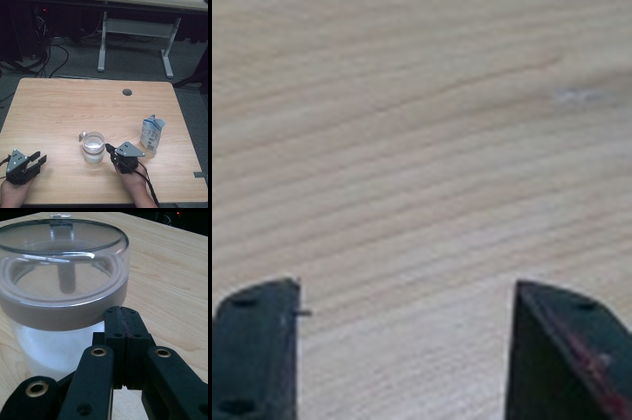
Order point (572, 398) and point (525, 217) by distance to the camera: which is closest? point (572, 398)
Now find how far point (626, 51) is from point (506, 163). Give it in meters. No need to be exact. About 0.08 m apart.
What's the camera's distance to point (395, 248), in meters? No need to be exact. Looks like 0.19 m.
